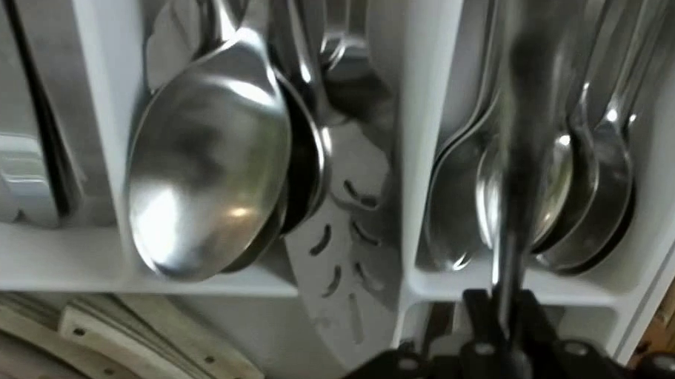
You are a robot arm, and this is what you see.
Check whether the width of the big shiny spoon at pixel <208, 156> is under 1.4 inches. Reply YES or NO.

NO

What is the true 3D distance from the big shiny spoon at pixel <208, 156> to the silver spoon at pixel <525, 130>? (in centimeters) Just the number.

11.8

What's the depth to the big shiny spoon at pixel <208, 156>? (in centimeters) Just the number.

20.1

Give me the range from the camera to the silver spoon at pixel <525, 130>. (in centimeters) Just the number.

14.4

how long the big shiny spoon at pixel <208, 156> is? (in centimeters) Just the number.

9.1

